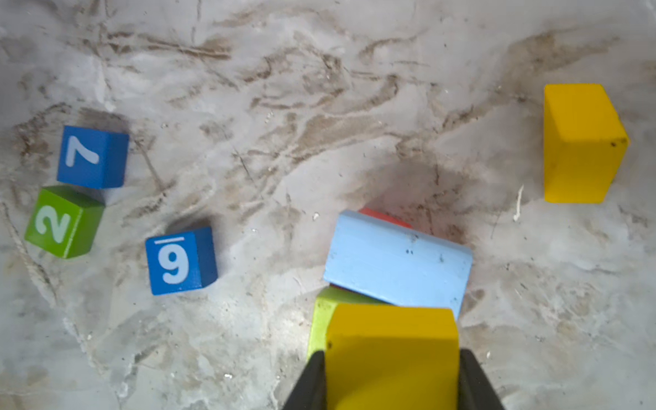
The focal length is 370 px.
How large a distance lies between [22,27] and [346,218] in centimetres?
24.2

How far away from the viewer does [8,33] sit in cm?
25.9

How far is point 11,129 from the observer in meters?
0.265

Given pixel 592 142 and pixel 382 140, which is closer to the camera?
pixel 592 142

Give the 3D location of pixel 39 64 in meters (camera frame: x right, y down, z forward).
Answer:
(-0.174, -0.083, 0.255)

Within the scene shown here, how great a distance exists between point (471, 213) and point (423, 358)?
0.123 meters

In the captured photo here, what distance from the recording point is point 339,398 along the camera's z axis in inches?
3.52

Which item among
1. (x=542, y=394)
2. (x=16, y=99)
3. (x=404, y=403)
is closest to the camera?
(x=404, y=403)

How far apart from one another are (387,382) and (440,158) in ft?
0.429

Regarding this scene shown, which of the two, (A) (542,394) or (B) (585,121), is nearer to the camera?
(B) (585,121)

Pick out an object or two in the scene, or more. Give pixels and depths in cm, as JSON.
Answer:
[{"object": "blue cube", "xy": [92, 157], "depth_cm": 23.3}, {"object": "green cube", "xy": [63, 222], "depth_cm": 24.1}]

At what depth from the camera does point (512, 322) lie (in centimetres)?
19.1

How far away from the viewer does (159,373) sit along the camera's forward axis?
25.1cm

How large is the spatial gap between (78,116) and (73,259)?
81 mm

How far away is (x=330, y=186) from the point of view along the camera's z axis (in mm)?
211

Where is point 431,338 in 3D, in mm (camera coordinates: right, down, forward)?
(24, 28, 84)

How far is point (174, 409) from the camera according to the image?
0.821 ft

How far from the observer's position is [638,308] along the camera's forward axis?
0.565ft
